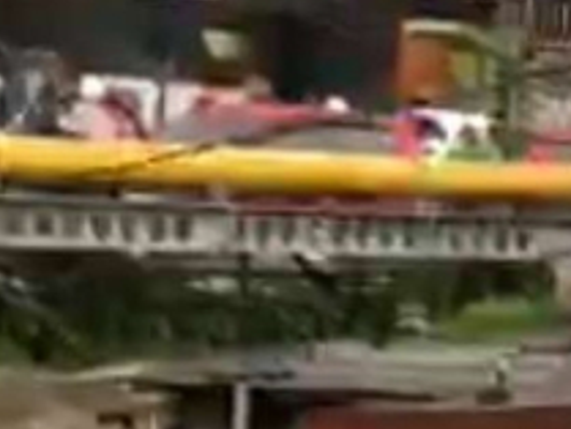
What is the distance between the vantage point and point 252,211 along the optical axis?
16.7 meters

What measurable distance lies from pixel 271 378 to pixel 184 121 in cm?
1485

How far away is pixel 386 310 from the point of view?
17.7 meters

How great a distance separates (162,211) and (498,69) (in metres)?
11.7

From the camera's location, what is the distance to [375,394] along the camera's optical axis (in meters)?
9.35

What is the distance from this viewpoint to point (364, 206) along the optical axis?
17.4 meters

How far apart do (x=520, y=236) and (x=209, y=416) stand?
26.2ft

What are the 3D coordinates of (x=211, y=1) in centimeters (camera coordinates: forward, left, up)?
(3072, 79, 229)

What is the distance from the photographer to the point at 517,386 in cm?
861

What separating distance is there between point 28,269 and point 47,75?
1058 cm

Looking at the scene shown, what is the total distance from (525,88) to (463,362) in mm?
16981

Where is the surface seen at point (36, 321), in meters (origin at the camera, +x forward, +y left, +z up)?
(16.82, 1.46, -0.63)

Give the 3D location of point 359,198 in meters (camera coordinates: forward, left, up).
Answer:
(17.44, -0.45, 0.10)

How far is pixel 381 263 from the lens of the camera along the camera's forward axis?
57.2ft

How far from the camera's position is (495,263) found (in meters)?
18.0

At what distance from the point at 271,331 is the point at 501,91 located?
33.7 ft

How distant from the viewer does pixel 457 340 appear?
14.5m

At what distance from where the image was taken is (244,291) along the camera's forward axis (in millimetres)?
17311
